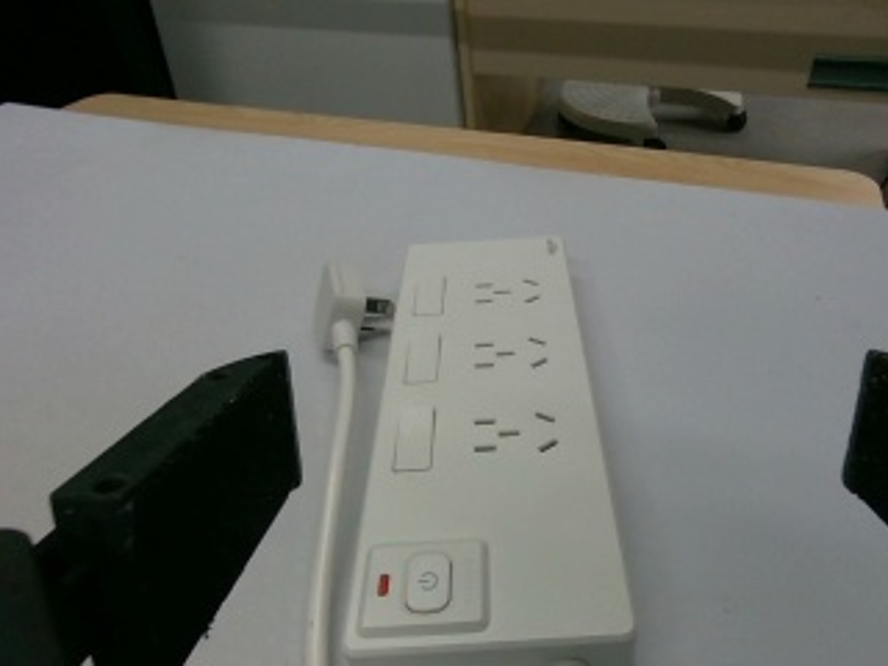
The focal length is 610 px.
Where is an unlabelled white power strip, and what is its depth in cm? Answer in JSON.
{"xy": [489, 578], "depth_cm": 18.4}
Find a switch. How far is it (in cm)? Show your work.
Pixel: (428, 567)
Endpoints: (428, 553), (428, 611)
Size in the image = 611 - 553 = 58 px
True size: about 1.7 cm
Depth = focal length * true size / size in the image = 610 * 1.7 / 58 = 17.9 cm
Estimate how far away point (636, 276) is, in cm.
33.8
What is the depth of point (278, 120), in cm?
57.9
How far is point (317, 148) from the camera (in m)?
0.484
